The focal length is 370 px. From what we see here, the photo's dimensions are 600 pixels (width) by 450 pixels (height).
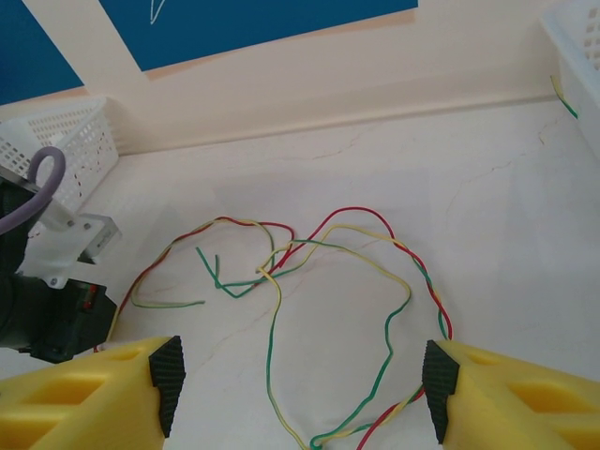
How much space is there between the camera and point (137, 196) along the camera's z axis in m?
0.568

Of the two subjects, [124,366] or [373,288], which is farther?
[373,288]

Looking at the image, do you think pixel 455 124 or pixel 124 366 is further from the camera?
pixel 455 124

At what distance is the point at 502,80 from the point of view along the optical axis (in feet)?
1.543

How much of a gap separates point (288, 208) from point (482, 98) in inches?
11.94

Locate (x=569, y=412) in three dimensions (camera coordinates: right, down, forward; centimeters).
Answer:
(4.7, 3.2, 6.3)

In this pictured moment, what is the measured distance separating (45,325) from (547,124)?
1.772 feet

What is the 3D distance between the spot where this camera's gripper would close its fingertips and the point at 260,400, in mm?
231

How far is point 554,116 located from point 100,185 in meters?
0.667

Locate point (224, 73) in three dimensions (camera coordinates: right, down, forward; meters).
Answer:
(-0.110, -0.226, 0.547)

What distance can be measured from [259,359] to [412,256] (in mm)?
169

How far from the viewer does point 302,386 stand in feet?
0.962

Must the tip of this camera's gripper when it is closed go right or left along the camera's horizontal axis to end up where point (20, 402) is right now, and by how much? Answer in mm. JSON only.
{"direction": "left", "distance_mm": 49}

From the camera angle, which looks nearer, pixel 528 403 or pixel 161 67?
pixel 528 403

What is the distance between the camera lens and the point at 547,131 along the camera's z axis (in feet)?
1.332

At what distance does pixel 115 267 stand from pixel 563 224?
0.490 metres

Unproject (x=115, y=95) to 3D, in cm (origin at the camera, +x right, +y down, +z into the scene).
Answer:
(-30.9, -22.0, 61.9)

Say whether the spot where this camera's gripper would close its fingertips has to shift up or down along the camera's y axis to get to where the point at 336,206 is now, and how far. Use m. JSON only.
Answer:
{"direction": "up", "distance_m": 0.055}

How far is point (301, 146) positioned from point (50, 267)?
0.342m

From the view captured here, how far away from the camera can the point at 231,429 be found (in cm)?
28.6

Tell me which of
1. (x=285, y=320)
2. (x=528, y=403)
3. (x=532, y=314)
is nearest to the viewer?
(x=528, y=403)

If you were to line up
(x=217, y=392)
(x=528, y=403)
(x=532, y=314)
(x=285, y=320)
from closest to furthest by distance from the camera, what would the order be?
(x=528, y=403) → (x=532, y=314) → (x=217, y=392) → (x=285, y=320)

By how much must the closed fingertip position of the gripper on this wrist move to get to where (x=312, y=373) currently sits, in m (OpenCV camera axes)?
(0.010, 0.087, 0.205)

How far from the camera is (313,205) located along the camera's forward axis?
436 mm

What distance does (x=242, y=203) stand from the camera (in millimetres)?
479

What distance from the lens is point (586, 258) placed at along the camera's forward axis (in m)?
0.297

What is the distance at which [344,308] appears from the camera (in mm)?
330
